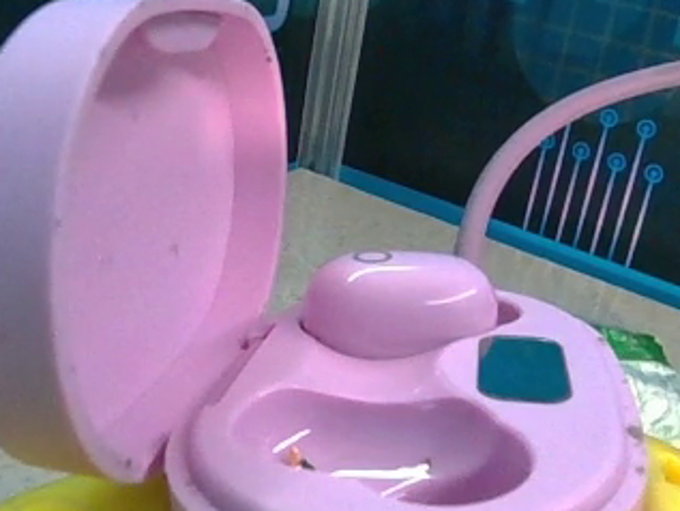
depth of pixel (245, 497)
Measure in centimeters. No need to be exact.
6 cm

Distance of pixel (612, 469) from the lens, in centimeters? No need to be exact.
6 cm

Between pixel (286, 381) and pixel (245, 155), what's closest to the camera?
pixel (286, 381)

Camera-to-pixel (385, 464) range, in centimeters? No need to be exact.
7 cm

